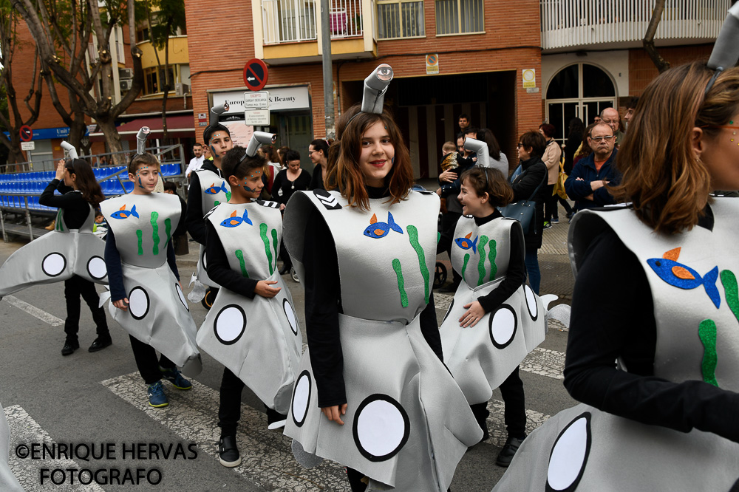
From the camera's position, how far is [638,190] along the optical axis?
144 centimetres

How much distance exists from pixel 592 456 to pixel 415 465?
90cm

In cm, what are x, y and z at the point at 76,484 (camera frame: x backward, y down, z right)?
(-350, 140, -172)

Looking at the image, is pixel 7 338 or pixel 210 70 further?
pixel 210 70

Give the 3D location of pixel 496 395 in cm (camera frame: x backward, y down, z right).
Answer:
(-448, 113, 96)

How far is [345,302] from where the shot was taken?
87.4 inches

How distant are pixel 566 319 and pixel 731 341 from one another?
2.75ft

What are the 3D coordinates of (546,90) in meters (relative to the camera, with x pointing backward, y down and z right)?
(-17.61, -4.60, 5.24)

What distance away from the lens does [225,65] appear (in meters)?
18.0

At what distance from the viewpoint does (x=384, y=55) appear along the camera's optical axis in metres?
17.4

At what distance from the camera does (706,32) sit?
54.9ft

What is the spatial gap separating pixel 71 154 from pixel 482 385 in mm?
4620

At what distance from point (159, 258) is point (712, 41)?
58.0 feet

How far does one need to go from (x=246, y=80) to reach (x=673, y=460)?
10178 millimetres

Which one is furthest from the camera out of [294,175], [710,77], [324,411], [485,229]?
[294,175]

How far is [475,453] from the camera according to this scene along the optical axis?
3.58 m

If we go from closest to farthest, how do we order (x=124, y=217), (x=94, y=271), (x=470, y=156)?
(x=124, y=217)
(x=94, y=271)
(x=470, y=156)

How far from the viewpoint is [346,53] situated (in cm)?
1659

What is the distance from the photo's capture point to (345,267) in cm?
214

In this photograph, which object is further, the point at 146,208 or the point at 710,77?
the point at 146,208

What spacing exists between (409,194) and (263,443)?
2255mm

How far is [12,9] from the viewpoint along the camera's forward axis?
24906 mm
